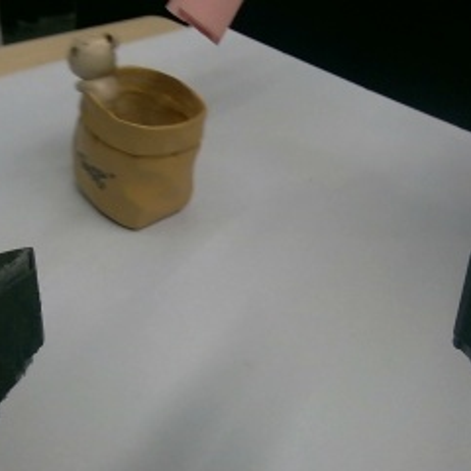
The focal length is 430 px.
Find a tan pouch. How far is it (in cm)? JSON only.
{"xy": [138, 132], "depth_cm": 22.9}
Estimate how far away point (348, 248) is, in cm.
31.3
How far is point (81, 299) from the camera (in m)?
0.23
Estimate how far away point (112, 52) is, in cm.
23.9
